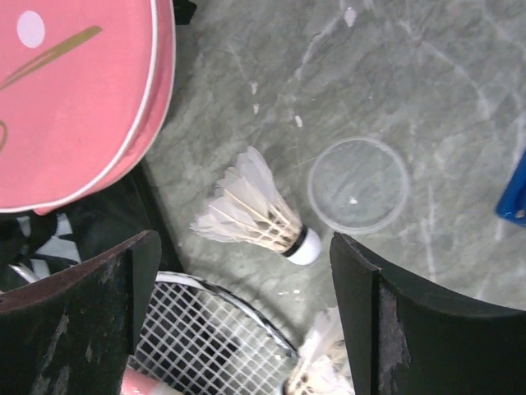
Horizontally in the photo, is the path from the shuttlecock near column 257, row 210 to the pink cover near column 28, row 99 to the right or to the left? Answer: left
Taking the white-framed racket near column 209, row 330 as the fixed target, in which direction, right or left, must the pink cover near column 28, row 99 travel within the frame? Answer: right
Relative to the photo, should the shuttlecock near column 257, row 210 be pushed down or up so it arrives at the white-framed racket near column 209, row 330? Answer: down
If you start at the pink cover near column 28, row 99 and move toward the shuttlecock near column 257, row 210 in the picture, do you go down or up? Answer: down
